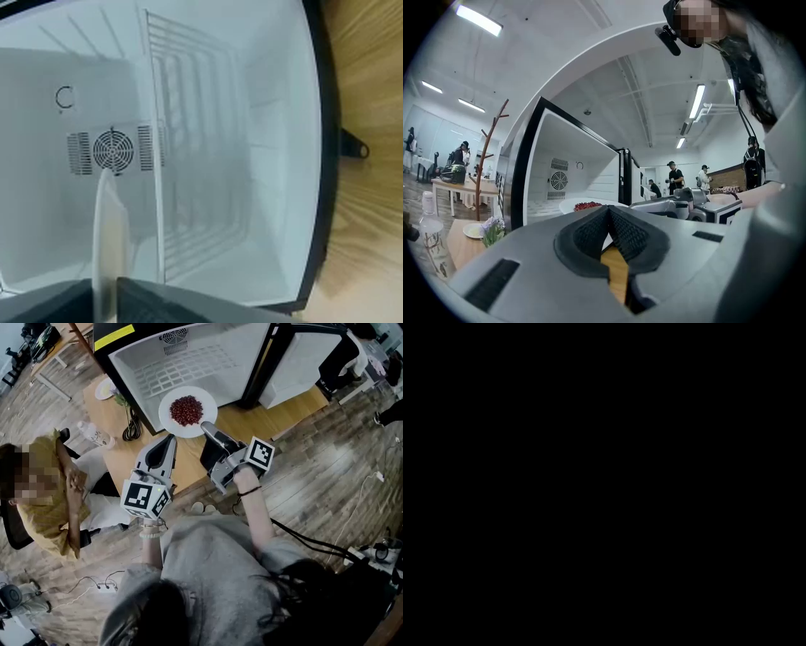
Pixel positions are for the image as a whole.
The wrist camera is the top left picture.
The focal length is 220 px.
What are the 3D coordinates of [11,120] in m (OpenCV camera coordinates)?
(-0.276, -0.071, 0.238)

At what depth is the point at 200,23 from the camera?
0.29 metres

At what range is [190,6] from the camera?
9.68 inches

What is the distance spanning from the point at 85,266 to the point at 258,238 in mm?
299

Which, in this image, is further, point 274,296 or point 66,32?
point 274,296

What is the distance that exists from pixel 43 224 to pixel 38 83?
27.5 cm

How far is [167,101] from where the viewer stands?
41.1cm

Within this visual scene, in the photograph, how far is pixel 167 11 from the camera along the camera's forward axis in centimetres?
24.6

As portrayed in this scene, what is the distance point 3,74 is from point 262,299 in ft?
1.58

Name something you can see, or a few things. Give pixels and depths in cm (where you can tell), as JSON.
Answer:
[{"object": "wire shelf", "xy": [186, 143]}, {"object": "round fan grille", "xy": [109, 152], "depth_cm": 38.8}]

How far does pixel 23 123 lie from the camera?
0.27 meters

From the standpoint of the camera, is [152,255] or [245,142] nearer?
[152,255]

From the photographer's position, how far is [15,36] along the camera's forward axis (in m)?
0.19

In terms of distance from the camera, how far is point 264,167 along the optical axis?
0.38 meters

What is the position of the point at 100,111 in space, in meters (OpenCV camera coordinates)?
(-0.186, -0.100, 0.381)

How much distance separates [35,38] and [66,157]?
0.800ft

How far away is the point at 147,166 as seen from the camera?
41.3 centimetres
